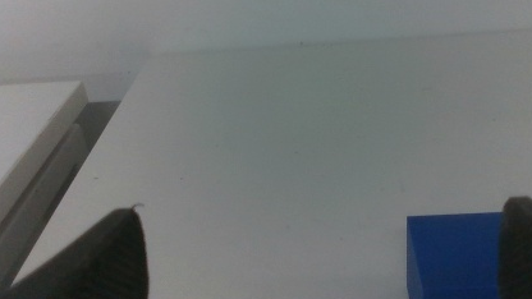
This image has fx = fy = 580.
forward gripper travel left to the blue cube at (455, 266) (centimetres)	12.8
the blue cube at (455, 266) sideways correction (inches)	right 2.7
